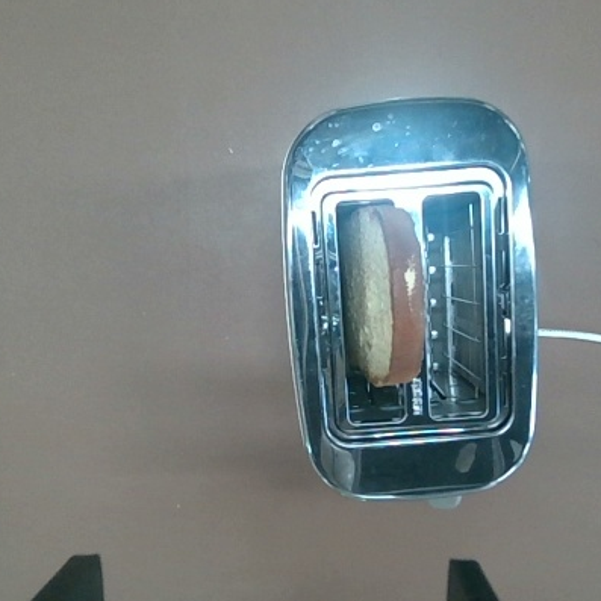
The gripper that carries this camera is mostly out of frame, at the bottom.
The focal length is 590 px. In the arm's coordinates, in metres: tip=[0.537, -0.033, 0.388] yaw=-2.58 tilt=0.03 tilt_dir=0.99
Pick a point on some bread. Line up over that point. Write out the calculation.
Bread: pixel (382, 267)
Where the gripper would land: (309, 411)
Error right in the image: about 0.043 m
Error up in the image: about 0.089 m
Image right, in the arm's axes = (cos(yaw), sin(yaw)) = (cos(-2.58), sin(-2.58)) = (-0.846, -0.533)
Image up, in the arm's axes = (-sin(yaw), cos(yaw)) = (0.533, -0.846)
Move = error right * image right + error up * image up = 0.043 * (-0.846, -0.533) + 0.089 * (0.533, -0.846) = (0.011, -0.098) m
Goal = tip + move = (0.537, -0.033) + (0.011, -0.098) = (0.548, -0.131) m
Length of the move = sqrt(0.011^2 + (-0.098)^2) = 0.099 m
Already lined up (within 0.02 m)? 0.099 >= 0.02, so no
